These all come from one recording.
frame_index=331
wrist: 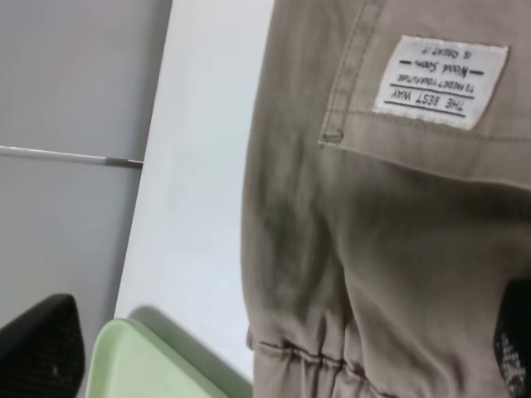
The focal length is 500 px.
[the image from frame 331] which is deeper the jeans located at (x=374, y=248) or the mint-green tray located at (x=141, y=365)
the mint-green tray
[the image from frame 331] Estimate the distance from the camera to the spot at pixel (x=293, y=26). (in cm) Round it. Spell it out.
nineteen centimetres
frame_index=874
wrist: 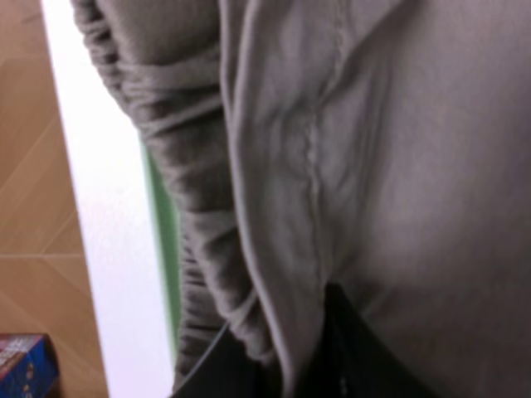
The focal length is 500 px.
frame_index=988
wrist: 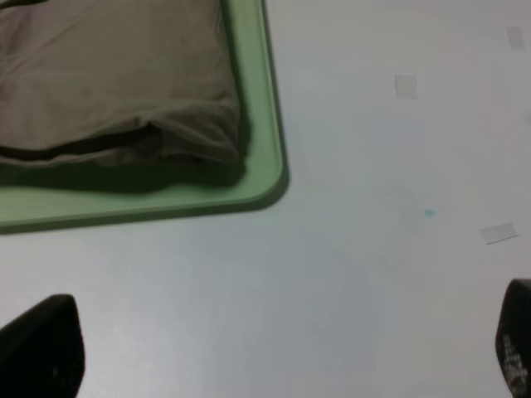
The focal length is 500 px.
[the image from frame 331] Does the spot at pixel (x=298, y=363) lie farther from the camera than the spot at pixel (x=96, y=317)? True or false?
false
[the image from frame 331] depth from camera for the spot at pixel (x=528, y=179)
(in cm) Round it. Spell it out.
thirteen centimetres
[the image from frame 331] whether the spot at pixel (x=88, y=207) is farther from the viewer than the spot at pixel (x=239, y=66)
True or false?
true
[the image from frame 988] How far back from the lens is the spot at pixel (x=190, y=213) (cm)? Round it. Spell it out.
forty centimetres
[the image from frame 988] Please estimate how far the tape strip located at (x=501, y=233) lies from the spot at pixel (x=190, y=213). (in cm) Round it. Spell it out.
twenty-four centimetres
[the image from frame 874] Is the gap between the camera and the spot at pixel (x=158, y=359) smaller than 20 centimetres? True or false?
false
